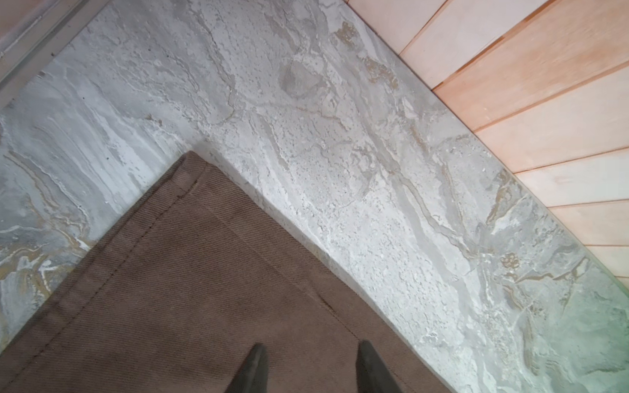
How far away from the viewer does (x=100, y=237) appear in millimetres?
166

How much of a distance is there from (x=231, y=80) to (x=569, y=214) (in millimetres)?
385

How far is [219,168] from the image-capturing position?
0.19 metres

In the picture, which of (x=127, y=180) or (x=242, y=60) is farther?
(x=242, y=60)

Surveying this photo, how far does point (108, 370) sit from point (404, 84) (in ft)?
1.02

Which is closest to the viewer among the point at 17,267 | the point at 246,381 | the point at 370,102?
the point at 246,381

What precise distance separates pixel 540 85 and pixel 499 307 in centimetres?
19.2

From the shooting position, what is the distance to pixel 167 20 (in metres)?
0.19

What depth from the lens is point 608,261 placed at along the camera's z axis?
0.31 metres

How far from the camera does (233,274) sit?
0.19 m

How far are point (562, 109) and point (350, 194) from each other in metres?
0.19

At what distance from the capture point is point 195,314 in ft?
0.58

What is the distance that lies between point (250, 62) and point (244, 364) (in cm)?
19.8

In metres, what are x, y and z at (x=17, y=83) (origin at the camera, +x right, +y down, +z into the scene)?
(-0.191, -0.068, 0.164)

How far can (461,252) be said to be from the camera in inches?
9.57

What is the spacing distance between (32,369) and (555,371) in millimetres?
454

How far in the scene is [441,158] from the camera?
0.810 ft

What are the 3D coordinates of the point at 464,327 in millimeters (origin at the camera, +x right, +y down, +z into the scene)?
(144, 117, 237)

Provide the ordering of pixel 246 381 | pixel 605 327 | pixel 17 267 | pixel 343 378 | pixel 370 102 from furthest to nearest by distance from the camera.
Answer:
pixel 605 327, pixel 370 102, pixel 343 378, pixel 17 267, pixel 246 381

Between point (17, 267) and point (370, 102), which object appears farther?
point (370, 102)

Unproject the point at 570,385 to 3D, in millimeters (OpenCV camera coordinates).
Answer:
(279, 192, 266)

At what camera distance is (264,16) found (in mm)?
213
